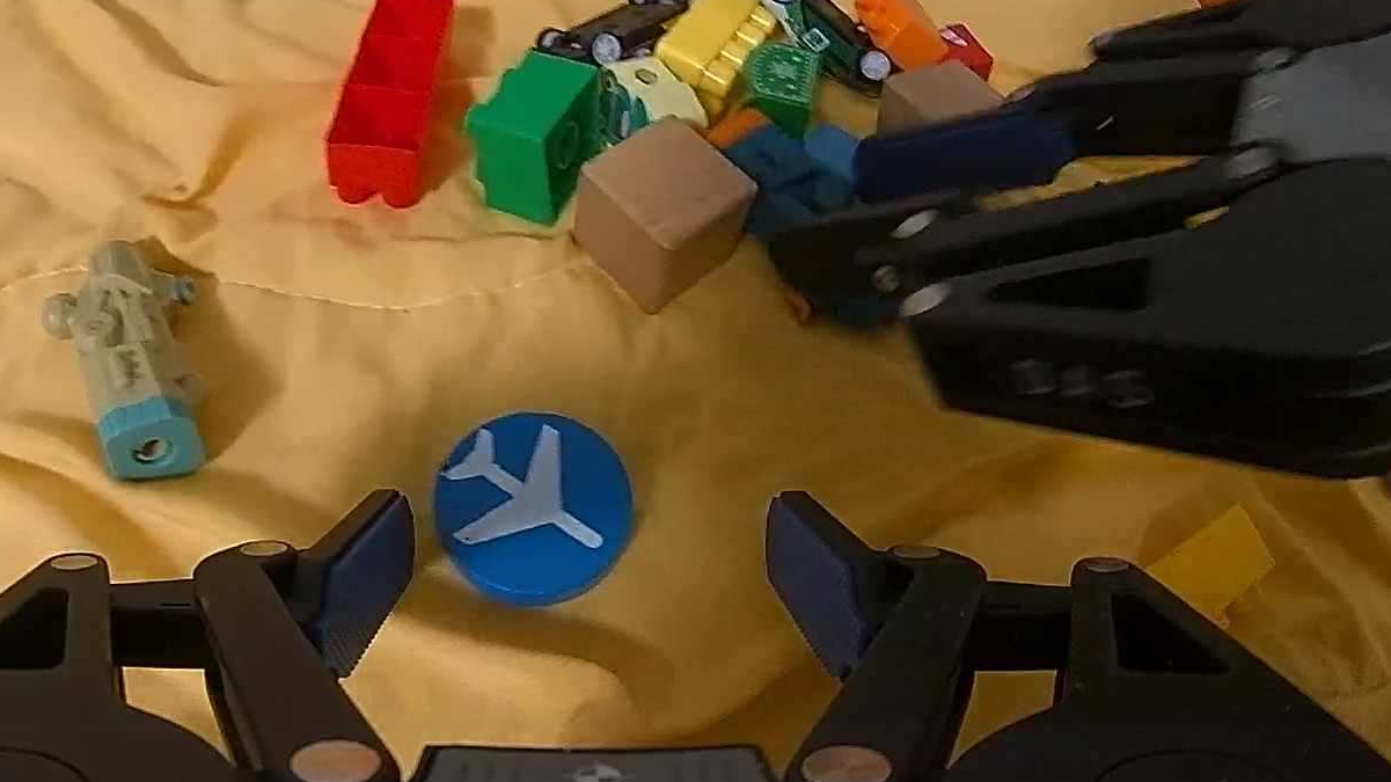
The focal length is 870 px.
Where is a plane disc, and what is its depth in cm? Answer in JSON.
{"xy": [535, 508], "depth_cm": 15.9}
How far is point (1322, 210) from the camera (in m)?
0.082
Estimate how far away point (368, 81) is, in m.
0.213
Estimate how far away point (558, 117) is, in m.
0.195
